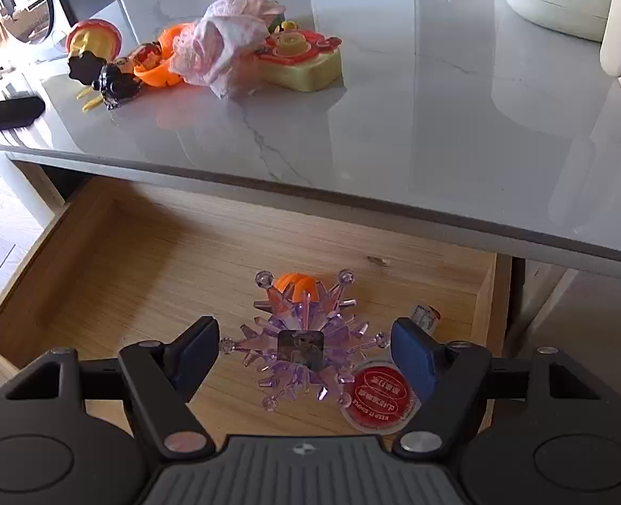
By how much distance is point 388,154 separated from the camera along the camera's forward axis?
0.626 ft

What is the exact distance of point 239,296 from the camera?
13.49 inches

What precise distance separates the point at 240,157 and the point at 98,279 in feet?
0.824

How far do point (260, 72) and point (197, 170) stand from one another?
3.09 inches

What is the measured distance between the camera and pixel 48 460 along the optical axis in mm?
45

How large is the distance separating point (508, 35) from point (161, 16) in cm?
33.4

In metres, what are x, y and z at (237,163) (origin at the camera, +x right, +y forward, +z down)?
(-0.036, 0.190, -0.043)

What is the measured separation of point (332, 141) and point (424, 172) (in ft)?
0.164

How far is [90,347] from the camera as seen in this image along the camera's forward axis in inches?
12.39

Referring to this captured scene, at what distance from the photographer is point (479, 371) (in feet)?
0.267

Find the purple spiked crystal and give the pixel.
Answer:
(301, 344)

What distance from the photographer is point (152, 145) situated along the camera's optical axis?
0.203 meters

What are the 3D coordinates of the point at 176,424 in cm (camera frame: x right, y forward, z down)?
(-2.3, 6.3, 3.0)

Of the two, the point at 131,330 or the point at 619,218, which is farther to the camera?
the point at 131,330

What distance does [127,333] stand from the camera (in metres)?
0.323

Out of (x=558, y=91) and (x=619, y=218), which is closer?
(x=619, y=218)

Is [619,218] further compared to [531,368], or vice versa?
[619,218]

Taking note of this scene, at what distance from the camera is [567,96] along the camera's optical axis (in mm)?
219
